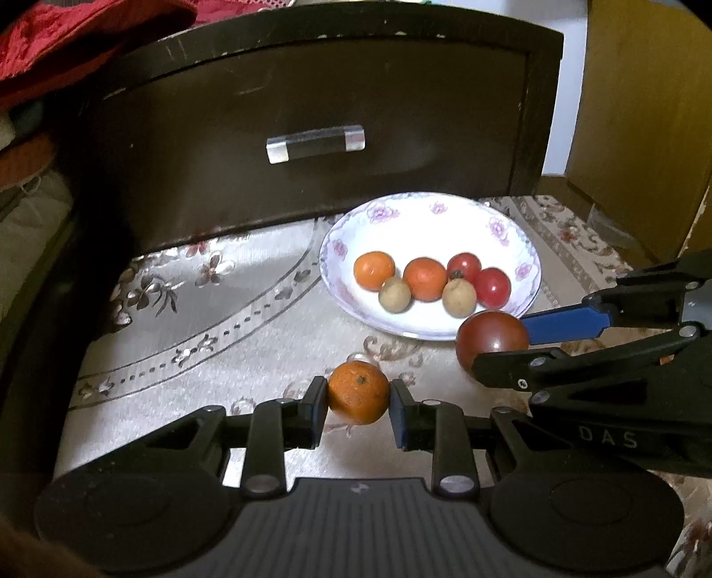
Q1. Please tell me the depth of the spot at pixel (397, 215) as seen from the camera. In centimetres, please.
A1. 31.9 cm

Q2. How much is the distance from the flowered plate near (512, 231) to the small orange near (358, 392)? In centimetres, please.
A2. 22.2 cm

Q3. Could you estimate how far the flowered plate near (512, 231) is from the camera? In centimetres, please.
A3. 27.4 cm

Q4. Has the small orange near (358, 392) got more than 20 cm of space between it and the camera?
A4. No

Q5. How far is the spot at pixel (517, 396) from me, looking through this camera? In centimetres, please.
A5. 20.2 cm

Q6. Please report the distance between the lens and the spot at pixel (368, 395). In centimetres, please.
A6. 13.9 cm

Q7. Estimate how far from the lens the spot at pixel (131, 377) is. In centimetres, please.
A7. 22.5 cm

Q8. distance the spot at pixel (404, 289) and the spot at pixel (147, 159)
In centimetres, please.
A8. 27.7 cm

